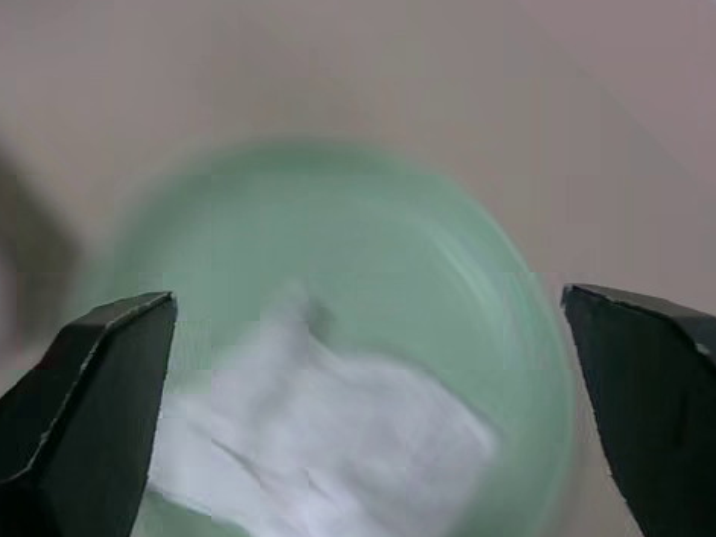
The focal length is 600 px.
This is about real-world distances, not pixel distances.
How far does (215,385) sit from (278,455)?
36 mm

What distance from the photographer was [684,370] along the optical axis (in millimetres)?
77

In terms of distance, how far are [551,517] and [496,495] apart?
22 millimetres

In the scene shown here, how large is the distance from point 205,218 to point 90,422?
0.655 ft

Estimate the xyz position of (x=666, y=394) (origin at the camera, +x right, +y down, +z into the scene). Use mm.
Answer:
(39, 16, 81)

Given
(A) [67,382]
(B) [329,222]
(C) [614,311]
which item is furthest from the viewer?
(B) [329,222]

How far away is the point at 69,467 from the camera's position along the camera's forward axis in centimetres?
6.2

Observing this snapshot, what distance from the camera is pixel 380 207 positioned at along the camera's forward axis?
289 millimetres

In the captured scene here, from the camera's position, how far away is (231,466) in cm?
21.9

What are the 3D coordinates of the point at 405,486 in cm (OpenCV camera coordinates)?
(1.8, 8.6, 24.2)

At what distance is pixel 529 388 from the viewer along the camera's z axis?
0.273 metres

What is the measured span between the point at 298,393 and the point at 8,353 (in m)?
0.110

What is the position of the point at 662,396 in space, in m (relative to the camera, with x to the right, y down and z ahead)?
(0.039, 0.016, 0.082)

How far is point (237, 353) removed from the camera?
0.771 ft

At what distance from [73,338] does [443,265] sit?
22.6 cm

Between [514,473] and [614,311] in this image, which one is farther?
[514,473]

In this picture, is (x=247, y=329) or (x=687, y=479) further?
(x=247, y=329)

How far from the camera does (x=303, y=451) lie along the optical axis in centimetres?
23.0

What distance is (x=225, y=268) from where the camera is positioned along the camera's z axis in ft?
0.824

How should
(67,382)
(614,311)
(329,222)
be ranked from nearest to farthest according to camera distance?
(67,382)
(614,311)
(329,222)

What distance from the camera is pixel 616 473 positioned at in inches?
3.67

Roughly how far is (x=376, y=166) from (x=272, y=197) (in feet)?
0.193

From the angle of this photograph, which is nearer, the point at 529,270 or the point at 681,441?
the point at 681,441
